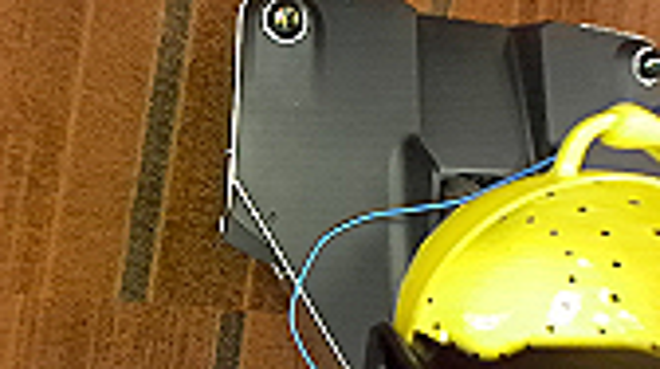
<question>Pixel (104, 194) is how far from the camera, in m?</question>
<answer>about 0.654 m</answer>
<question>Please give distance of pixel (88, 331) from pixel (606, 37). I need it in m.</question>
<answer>about 0.999 m</answer>
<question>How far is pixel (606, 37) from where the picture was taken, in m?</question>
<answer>about 0.537 m</answer>
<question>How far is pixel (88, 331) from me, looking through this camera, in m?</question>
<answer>about 0.653 m</answer>
